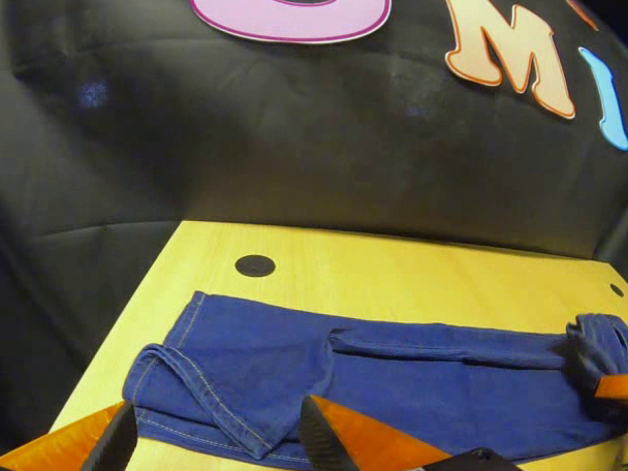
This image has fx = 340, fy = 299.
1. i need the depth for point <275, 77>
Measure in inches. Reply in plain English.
The camera is 16.2 inches from point <275, 77>.
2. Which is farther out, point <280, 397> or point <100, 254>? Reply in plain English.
Point <100, 254> is deeper.
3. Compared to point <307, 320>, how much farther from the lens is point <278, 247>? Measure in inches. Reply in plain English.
That's about 5.6 inches.
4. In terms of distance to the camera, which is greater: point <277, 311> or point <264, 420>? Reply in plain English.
My answer is point <277, 311>.
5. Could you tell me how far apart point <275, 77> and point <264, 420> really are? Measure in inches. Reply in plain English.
My estimate is 17.9 inches.
